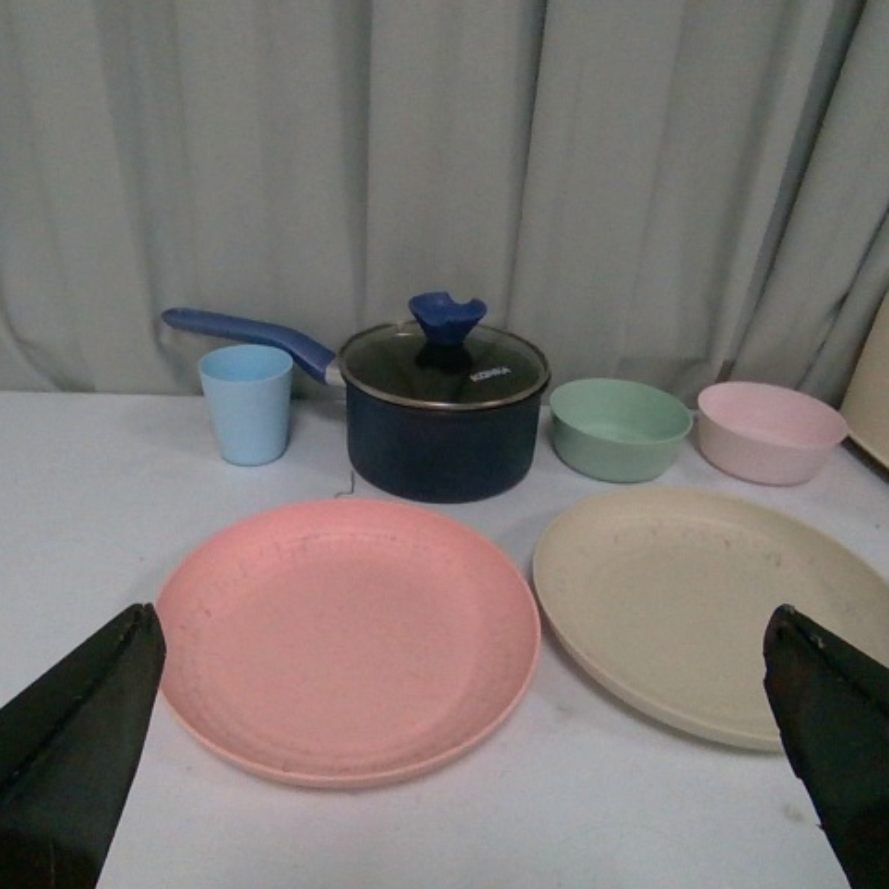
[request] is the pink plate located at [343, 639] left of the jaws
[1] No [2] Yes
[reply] 2
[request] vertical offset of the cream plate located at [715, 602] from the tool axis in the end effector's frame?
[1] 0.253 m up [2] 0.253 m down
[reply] 2
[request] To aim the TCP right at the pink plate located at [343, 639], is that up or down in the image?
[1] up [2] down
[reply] 2
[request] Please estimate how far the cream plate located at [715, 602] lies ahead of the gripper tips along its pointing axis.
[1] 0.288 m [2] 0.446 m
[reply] 1
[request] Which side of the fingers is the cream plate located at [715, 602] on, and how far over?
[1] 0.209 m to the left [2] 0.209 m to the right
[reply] 2
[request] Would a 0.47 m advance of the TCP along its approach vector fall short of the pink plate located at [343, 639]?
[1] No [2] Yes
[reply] 1
